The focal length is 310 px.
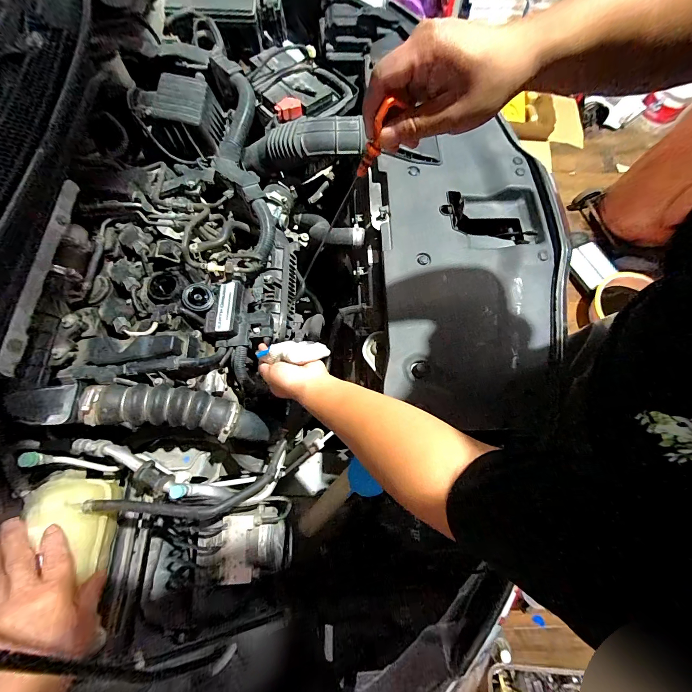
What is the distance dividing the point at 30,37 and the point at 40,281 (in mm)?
393

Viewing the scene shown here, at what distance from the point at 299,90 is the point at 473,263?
62.3 centimetres

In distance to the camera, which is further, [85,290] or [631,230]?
[631,230]

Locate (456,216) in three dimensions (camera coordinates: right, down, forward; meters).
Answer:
(0.228, -0.267, 0.638)

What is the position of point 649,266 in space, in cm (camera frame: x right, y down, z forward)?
(130.7, -34.2, 132.5)

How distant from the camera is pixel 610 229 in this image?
139.7cm

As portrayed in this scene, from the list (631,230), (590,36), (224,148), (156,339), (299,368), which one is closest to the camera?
(590,36)

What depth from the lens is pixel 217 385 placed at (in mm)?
599

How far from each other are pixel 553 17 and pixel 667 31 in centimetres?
8.8

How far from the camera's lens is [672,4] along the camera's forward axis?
22.2 cm

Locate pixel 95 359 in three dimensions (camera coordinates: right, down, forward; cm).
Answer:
(-39.4, 2.1, 49.6)

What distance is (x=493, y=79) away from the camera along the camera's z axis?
0.754ft

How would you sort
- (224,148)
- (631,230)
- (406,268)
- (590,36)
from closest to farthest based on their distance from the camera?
1. (590,36)
2. (406,268)
3. (224,148)
4. (631,230)

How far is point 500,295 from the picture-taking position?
1.848 feet

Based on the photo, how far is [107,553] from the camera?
416mm

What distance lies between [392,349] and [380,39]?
843 millimetres

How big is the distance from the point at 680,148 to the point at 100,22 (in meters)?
1.67

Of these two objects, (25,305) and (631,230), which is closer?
(25,305)

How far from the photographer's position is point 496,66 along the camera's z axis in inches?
8.91

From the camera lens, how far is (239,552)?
0.47 meters

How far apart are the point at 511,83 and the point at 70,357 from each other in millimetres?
651

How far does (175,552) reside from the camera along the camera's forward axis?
0.54 metres
